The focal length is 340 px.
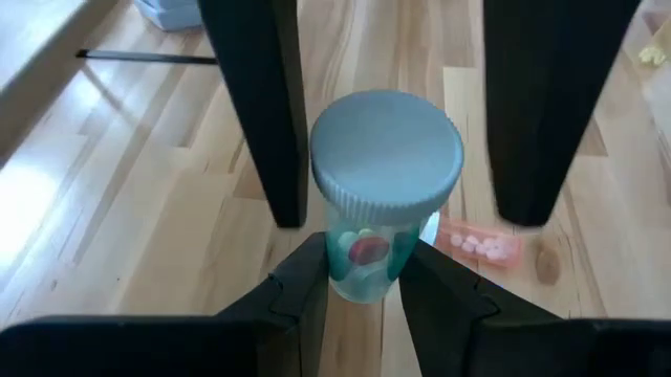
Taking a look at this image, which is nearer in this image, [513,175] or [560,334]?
[560,334]

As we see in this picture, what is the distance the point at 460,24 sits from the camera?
0.38 meters

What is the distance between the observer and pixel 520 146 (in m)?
0.06

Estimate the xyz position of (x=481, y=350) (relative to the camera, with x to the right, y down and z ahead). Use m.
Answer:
(0.025, 0.027, 0.058)

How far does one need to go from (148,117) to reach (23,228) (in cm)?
13.1

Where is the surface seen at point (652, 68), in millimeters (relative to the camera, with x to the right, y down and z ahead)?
(306, -120, 327)

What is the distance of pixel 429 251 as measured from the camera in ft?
0.29

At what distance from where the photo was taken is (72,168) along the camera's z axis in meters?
0.29

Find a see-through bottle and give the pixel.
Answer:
[387,167]

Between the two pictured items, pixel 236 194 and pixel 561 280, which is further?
pixel 236 194

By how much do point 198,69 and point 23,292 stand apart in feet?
0.79

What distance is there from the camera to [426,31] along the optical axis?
14.56 inches

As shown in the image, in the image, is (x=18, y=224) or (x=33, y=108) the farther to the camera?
(x=18, y=224)

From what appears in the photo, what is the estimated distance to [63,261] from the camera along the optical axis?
24.5 cm

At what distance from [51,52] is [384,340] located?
8.88 inches

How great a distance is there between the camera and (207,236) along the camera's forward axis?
25.2 centimetres

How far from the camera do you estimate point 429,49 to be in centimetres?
35.4

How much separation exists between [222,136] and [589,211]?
11.88 inches
